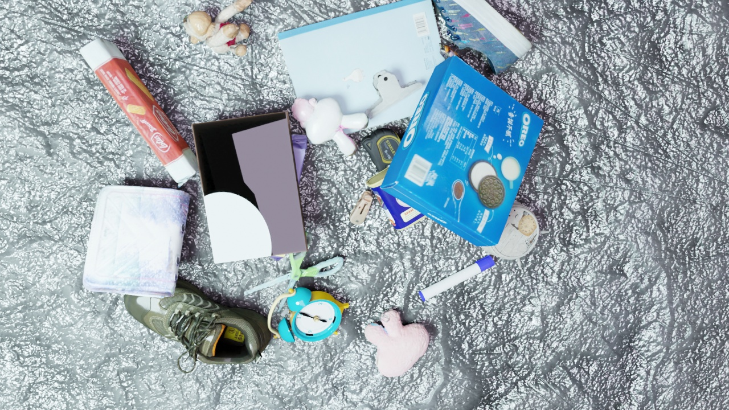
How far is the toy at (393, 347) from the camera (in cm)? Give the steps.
Endpoints: (376, 364), (425, 327)
Physical size ≈ 10.6 cm
Apparent size = √((425 − 376)² + (364 − 327)²) = 61 px
Focal length ≈ 520 px
Depth = focal length × physical size / apparent size = 520 × 10.6 / 61 = 90.4 cm
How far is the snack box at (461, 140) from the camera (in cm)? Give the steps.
Endpoints: (500, 88), (437, 223)
Physical size ≈ 23.4 cm
Apparent size = √((500 − 437)² + (223 − 88)²) = 149 px
Depth = focal length × physical size / apparent size = 520 × 23.4 / 149 = 81.7 cm
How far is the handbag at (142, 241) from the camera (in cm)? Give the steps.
Endpoints: (143, 187), (128, 294)
Physical size ≈ 16.0 cm
Apparent size = √((143 − 128)² + (294 − 187)²) = 108 px
Depth = focal length × physical size / apparent size = 520 × 16.0 / 108 = 77.0 cm
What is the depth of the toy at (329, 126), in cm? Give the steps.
Endpoints: (296, 98), (363, 128)
Physical size ≈ 11.5 cm
Apparent size = √((363 − 296)² + (128 − 98)²) = 73 px
Depth = focal length × physical size / apparent size = 520 × 11.5 / 73 = 81.9 cm
